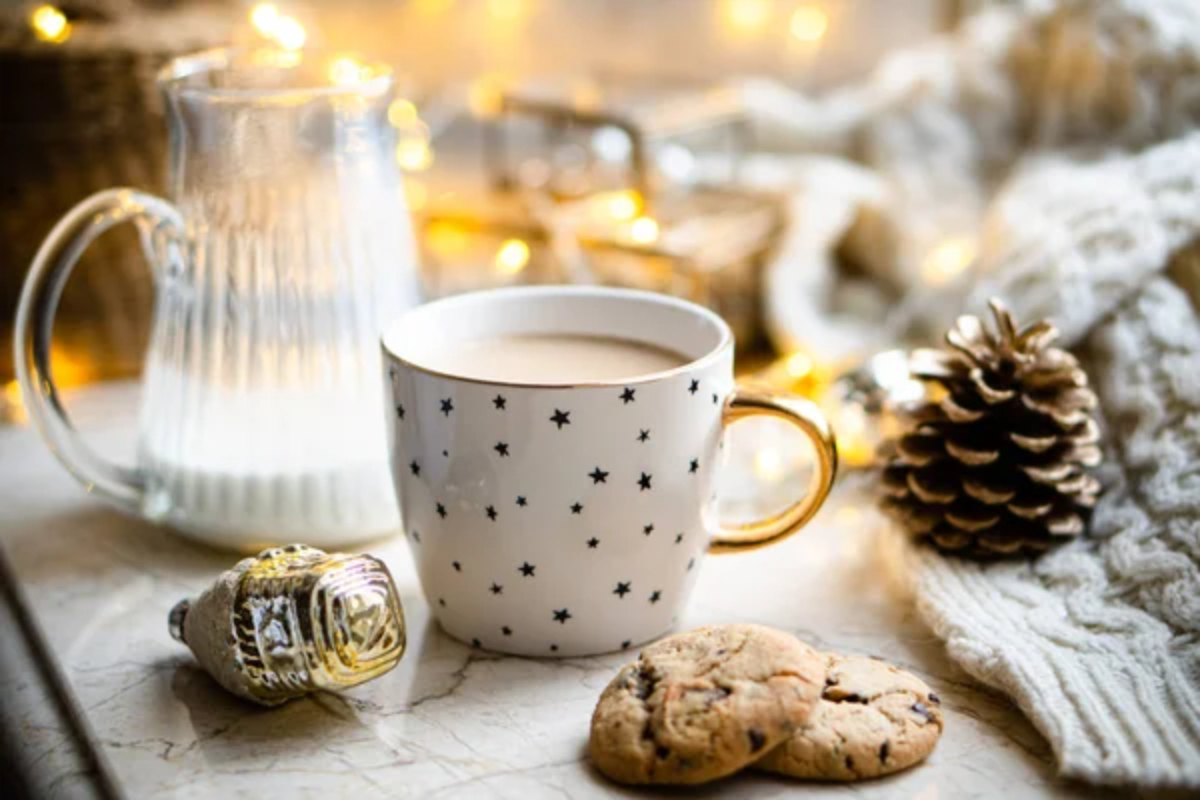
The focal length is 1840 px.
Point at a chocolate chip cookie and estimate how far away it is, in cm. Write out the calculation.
Pixel: (705, 705)
Endpoints: (591, 751), (821, 659)
Size in the image = √((821 − 591)² + (751 − 659)²) = 248 px
Physical size ≈ 6.0 cm
Distance = focal length × physical size ÷ size in the image = 1840 × 6.0 ÷ 248 = 44.5 cm
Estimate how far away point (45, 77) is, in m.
0.656
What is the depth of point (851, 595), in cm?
54.1
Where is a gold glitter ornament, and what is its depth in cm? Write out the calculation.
Pixel: (295, 625)
Endpoints: (173, 635), (403, 613)
Size in the image = √((403 − 173)² + (635 − 613)²) = 231 px
Physical size ≈ 5.9 cm
Distance = focal length × physical size ÷ size in the image = 1840 × 5.9 ÷ 231 = 47.0 cm
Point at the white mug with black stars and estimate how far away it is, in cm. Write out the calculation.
Pixel: (573, 471)
Endpoints: (397, 491), (833, 439)
Size in the image = √((833 − 397)² + (491 − 439)²) = 439 px
Physical size ≈ 11.6 cm
Distance = focal length × physical size ÷ size in the image = 1840 × 11.6 ÷ 439 = 48.6 cm
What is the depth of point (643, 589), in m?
0.494
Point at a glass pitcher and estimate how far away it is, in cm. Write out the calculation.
Pixel: (253, 307)
Endpoints: (221, 543), (285, 55)
Size in the image = √((285 − 221)² + (543 − 55)²) = 492 px
Physical size ≈ 14.6 cm
Distance = focal length × physical size ÷ size in the image = 1840 × 14.6 ÷ 492 = 54.6 cm
